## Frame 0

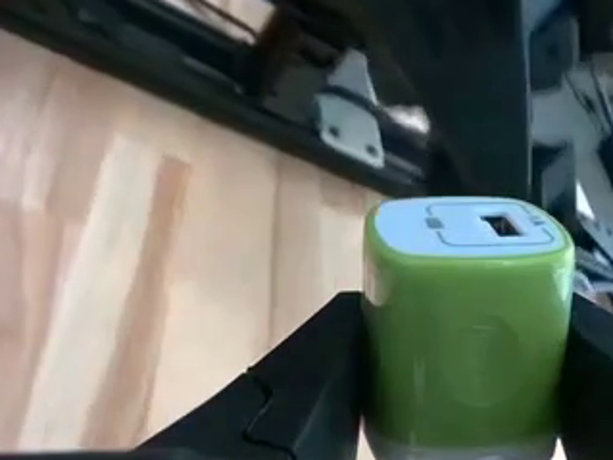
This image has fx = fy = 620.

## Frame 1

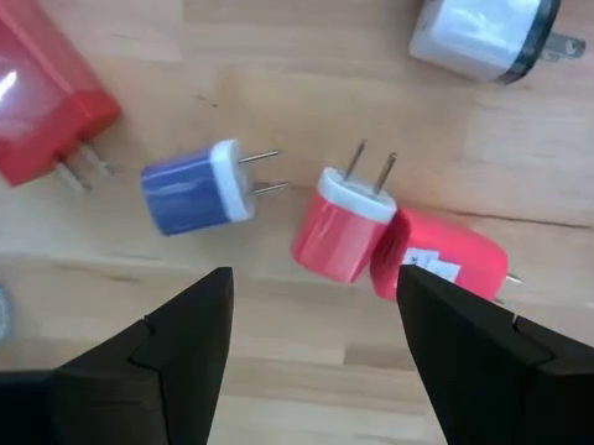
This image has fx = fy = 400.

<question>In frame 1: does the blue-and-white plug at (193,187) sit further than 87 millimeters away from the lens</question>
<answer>yes</answer>
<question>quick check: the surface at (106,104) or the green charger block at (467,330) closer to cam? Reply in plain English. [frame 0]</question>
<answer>Measured from the camera, the closer of the surface at (106,104) and the green charger block at (467,330) is the green charger block at (467,330).</answer>
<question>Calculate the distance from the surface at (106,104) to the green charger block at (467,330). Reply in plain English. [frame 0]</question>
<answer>The distance of the surface at (106,104) from the green charger block at (467,330) is about 330 millimeters.</answer>
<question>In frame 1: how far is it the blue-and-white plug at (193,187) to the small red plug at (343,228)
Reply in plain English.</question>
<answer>The small red plug at (343,228) lies at a distance from the blue-and-white plug at (193,187) of about 56 millimeters.</answer>
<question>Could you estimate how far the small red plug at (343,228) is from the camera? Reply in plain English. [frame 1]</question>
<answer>Along the camera's viewing axis, the small red plug at (343,228) is 148 millimeters out.</answer>
